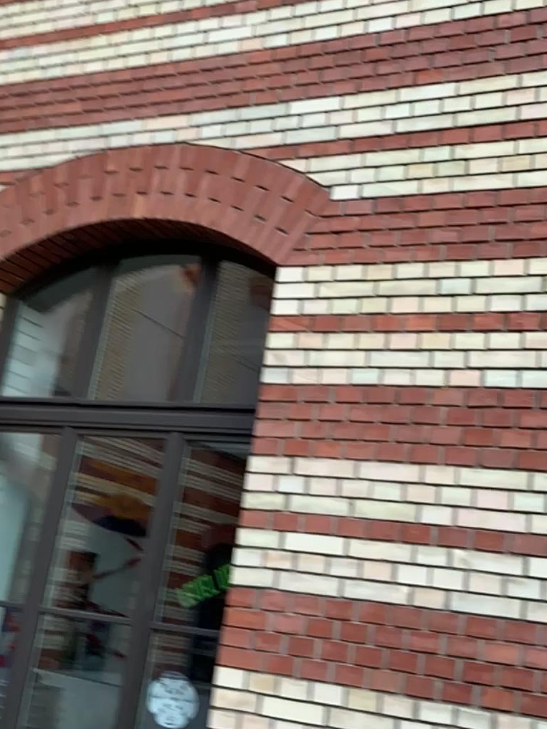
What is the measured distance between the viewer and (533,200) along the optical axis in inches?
165

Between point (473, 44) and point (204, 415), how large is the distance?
1.88 meters

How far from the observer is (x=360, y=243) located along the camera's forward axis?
14.7 ft

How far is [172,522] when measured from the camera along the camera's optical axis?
4812 millimetres

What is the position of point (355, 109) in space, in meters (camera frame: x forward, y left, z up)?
(4.69, -0.34, 1.06)

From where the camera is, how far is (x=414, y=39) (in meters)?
4.65

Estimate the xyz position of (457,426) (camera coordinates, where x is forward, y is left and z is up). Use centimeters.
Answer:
(408, -65, -22)

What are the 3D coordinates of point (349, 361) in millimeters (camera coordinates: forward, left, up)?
(4353, -289, 12)

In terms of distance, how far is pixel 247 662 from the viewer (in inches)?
166

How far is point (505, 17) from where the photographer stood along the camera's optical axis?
446cm

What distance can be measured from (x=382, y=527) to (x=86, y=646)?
59.7 inches

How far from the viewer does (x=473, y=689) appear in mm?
3818

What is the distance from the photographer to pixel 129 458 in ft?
16.5

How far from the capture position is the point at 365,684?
3984mm
